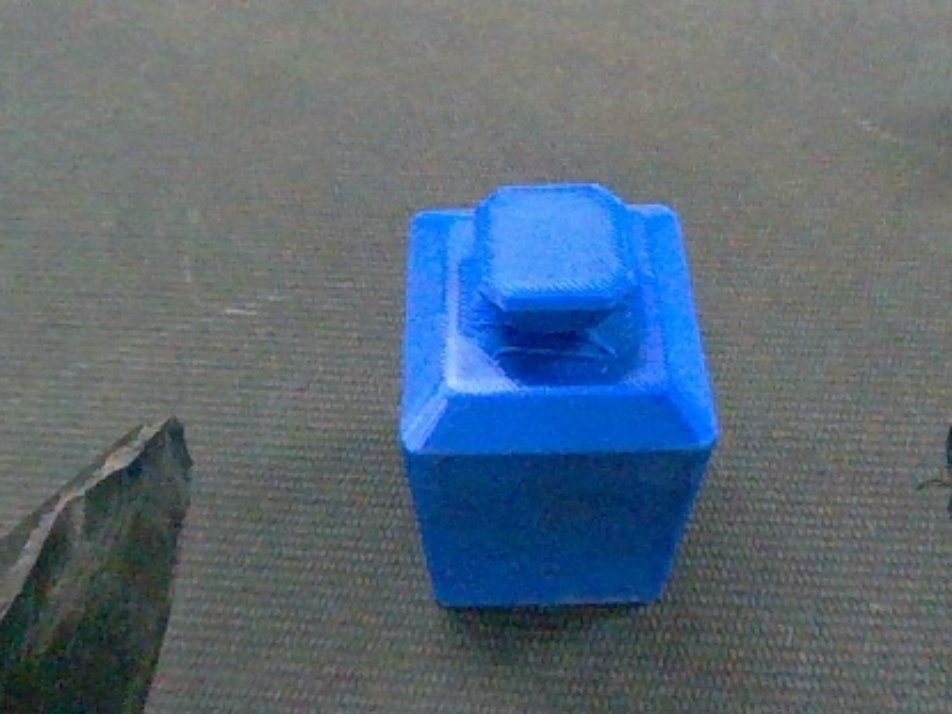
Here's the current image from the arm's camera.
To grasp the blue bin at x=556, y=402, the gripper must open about 1.7 in.
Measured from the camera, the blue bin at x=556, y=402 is 5.1 in away.
